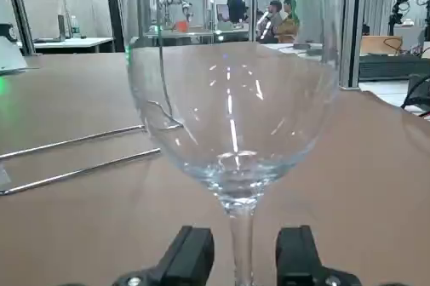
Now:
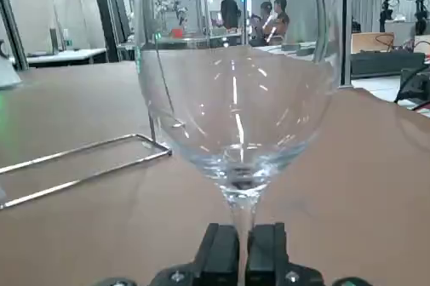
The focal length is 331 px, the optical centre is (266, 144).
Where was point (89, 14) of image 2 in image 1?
[98, 2]
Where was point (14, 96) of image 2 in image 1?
[19, 81]
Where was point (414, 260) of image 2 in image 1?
[418, 267]
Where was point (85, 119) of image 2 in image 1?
[91, 108]
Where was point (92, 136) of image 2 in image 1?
[97, 125]
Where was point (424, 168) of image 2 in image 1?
out of view
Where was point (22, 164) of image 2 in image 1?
[27, 150]
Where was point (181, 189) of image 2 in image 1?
[186, 183]
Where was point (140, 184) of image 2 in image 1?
[145, 176]
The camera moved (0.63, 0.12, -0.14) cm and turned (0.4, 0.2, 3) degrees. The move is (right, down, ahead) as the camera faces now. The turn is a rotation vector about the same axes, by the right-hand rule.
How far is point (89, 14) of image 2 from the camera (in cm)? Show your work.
Same point in image 1: (98, 2)
Lens distortion: small
Without the rotation = (98, 2) rotated by (-0.4, -0.2, -3) degrees = (90, 13)
Parallax in x = 90 − 89 = 1 px, too small to triangulate
Depth ≈ 500.9 cm
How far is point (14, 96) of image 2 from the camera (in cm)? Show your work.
Same point in image 1: (19, 81)
Lens distortion: small
Without the rotation = (19, 81) rotated by (-0.4, -0.2, -3) degrees = (15, 96)
Parallax in x = 15 − 14 = 1 px, too small to triangulate
Depth ≈ 94.0 cm
